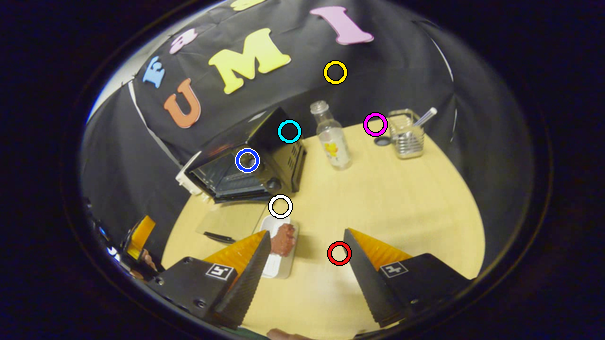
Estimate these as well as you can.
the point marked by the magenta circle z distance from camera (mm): 497
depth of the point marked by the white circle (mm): 386
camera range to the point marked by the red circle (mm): 231
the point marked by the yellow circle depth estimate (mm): 463
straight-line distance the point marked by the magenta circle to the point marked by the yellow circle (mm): 282
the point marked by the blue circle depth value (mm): 313
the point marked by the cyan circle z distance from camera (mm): 449
